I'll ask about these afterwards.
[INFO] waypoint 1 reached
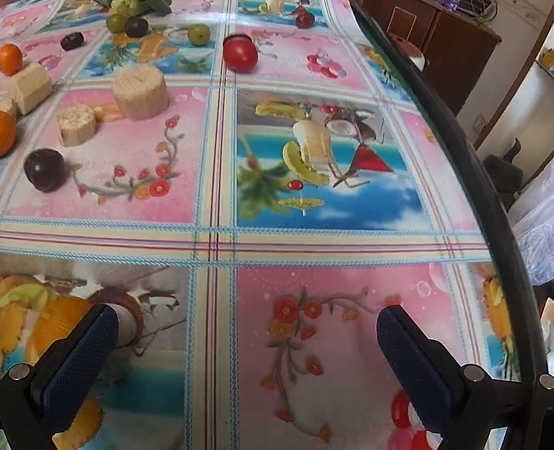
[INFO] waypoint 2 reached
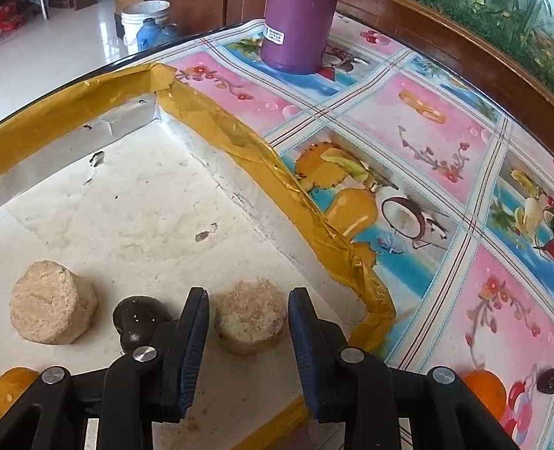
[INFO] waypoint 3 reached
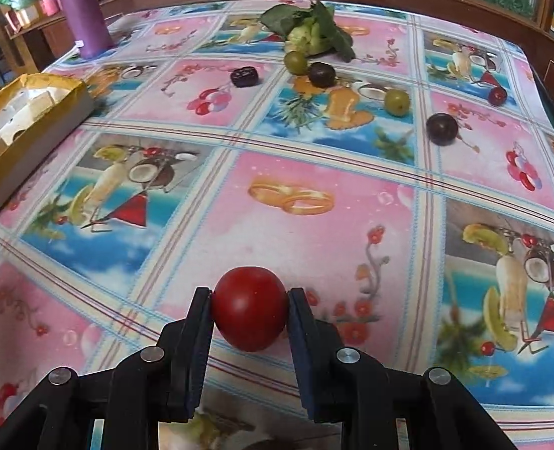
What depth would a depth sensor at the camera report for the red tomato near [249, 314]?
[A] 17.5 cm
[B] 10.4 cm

[B]

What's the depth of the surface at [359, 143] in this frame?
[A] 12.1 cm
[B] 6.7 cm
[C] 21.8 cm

[C]

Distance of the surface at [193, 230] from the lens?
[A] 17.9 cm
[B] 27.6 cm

[A]

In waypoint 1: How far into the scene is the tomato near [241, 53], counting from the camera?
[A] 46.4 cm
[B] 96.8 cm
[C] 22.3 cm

[C]

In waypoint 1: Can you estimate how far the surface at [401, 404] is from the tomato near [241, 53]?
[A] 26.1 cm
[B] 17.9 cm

[A]

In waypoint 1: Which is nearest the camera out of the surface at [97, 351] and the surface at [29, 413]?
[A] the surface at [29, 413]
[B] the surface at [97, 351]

[A]

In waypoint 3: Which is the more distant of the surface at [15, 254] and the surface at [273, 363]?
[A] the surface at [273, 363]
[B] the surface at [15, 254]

[B]

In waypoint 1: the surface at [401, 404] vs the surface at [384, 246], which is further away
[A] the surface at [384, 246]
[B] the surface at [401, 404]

[A]

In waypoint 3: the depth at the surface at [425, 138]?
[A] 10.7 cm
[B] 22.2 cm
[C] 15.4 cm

[B]

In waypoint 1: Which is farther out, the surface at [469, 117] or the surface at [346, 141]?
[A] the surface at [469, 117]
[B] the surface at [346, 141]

[A]

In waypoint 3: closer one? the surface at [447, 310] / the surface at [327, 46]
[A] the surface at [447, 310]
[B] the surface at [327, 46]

[A]

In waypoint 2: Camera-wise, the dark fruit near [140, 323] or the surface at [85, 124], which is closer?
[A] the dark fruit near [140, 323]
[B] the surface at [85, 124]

[A]

